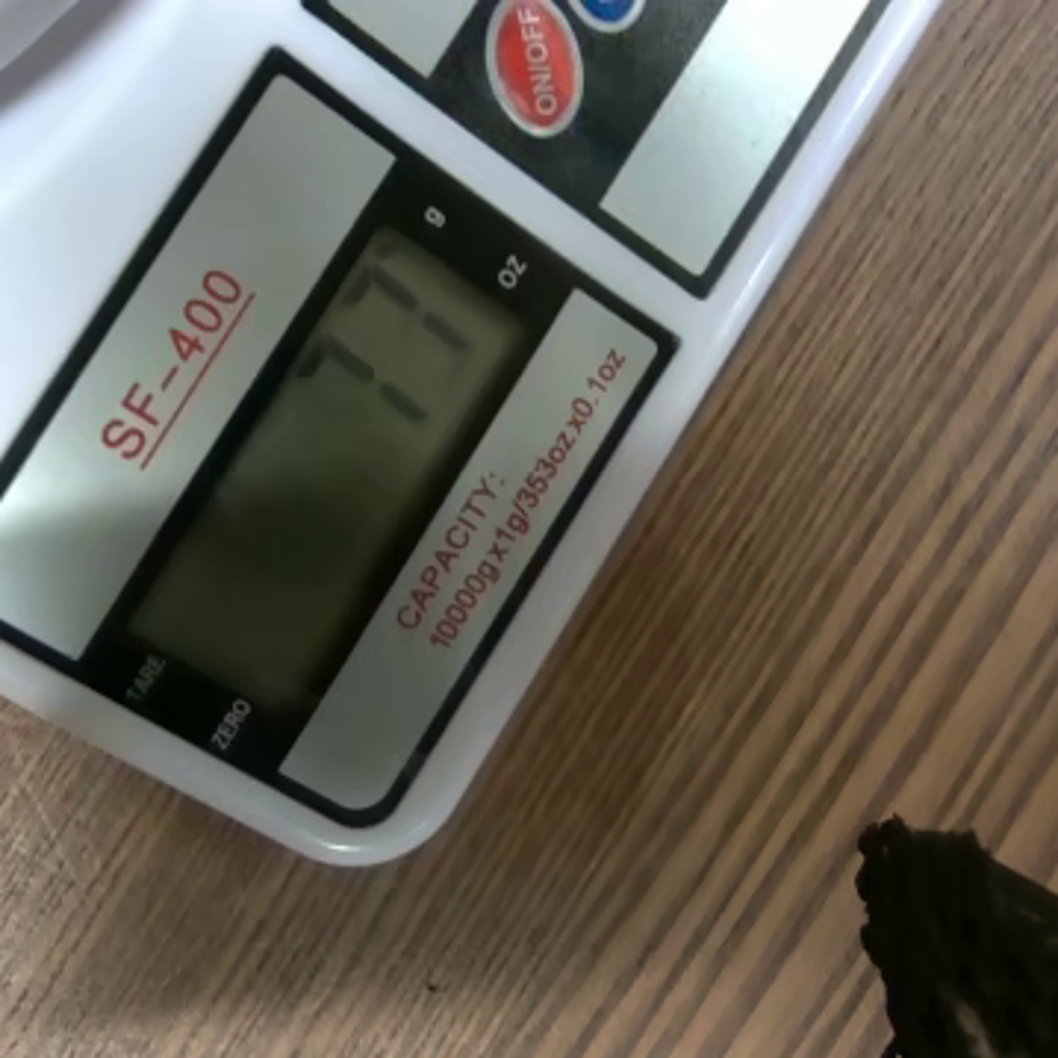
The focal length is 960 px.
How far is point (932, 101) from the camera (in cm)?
13.2
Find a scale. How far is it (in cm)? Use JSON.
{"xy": [187, 384], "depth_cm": 10.1}
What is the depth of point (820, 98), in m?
0.114
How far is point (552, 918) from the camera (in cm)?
12.9
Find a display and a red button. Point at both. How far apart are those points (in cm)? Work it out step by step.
Display: at (290, 546), depth ≈ 10.5 cm
Red button: at (534, 57), depth ≈ 10.6 cm
Offset in the image plane ≈ 6.1 cm
Depth offset = 10.6 - 10.5 = 0.1 cm
Straight-line distance = sqrt(offset in the image plane^2 + depth offset^2) = sqrt(6.1^2 + 0.1^2) = 6.1 cm
